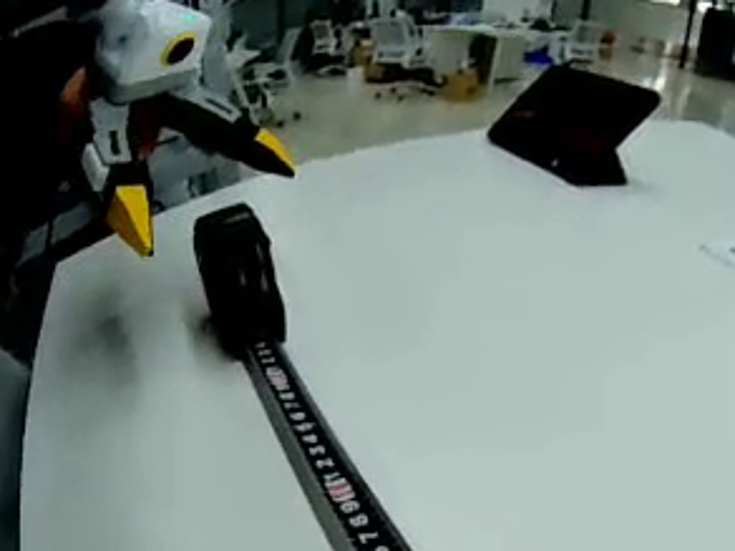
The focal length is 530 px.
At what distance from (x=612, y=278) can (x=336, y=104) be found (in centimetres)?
469.4

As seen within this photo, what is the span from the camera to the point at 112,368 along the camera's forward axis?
0.377 m

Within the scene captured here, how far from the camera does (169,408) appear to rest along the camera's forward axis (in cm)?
32.0

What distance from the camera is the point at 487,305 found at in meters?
0.364

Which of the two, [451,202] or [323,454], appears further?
[451,202]

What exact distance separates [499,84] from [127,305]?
4766 millimetres

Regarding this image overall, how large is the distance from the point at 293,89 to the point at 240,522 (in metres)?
5.485

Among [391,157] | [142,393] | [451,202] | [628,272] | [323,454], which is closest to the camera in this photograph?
[323,454]

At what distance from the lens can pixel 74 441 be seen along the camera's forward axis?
31.2 centimetres

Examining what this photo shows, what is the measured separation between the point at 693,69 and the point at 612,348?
618.1 centimetres

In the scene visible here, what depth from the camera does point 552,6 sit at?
207.13 inches

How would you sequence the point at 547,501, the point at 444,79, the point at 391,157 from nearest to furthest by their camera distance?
the point at 547,501
the point at 391,157
the point at 444,79

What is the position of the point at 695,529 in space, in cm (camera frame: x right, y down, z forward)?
(14.5, 11.0, 18.5)

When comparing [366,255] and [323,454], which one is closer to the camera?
[323,454]

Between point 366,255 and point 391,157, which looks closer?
point 366,255

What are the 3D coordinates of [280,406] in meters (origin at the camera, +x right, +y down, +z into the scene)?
(-0.049, 0.069, 0.288)

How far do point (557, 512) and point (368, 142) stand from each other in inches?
137.70

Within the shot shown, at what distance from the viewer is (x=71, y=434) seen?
32.0 centimetres

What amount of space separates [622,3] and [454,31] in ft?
7.198

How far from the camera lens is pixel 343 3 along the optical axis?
528.0 centimetres

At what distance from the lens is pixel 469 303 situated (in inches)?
14.50

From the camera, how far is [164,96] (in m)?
0.406

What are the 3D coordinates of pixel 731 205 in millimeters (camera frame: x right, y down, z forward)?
(408, -111, 522)
